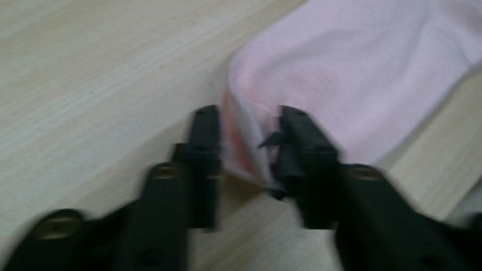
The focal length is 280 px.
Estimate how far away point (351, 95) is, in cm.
12.7
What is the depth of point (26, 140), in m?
0.125
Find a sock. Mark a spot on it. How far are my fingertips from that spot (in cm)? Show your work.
Where the fingertips would meet: pixel (248, 134), depth ≈ 11.4 cm
Sock: pixel (371, 57), depth ≈ 14.2 cm
Forward = object depth - fingertip depth = 14.2 - 11.4 = 2.8 cm
Right of the fingertips ≈ 6.5 cm
Down from the fingertips ≈ -3.7 cm
Total distance = √(forward² + right² + down²) = √(2.8² + 6.5² + (-3.7)²) = 8.0 cm
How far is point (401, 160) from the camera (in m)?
0.122
